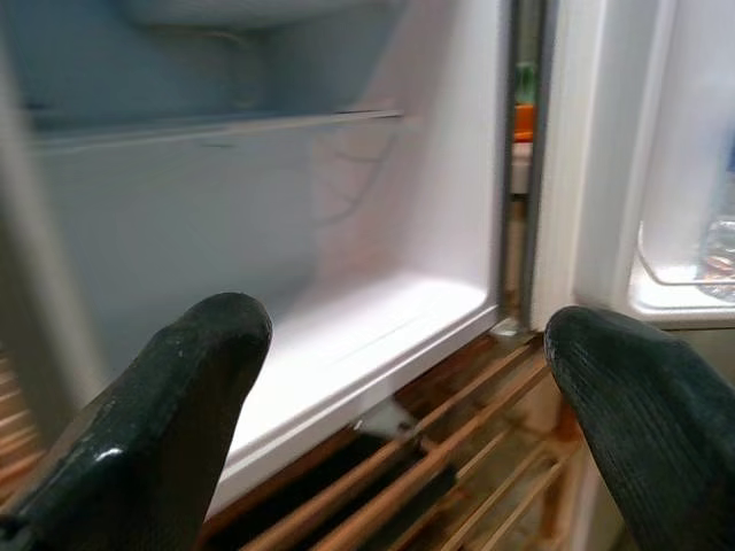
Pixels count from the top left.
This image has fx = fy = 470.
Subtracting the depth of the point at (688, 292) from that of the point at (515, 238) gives 3.5 in.
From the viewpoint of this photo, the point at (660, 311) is 15.8 in away.
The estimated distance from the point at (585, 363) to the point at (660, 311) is 14.9 in.
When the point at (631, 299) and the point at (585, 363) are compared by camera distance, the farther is the point at (631, 299).
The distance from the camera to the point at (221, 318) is 3.2 in.
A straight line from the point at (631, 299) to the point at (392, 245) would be 9.1 in long.
